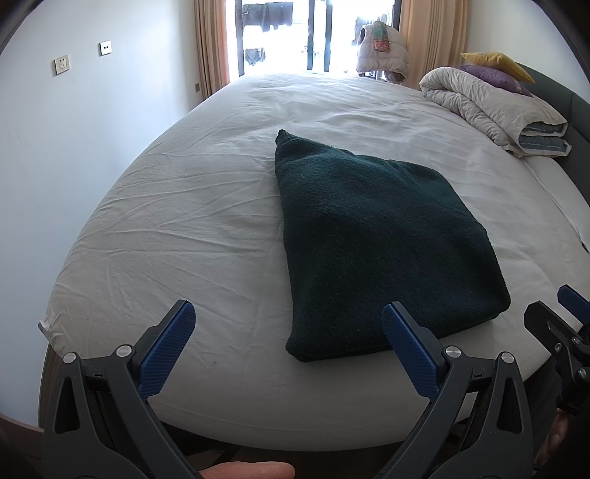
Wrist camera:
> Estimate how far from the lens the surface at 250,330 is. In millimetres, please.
About 165 mm from the camera.
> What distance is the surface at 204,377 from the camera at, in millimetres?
The surface at 204,377 sits about 136 mm away.
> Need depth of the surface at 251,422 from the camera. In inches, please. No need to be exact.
Roughly 5 in.
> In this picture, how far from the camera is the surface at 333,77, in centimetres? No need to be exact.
99 cm.
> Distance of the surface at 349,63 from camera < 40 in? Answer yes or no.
No
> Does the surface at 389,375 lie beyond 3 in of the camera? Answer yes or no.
Yes
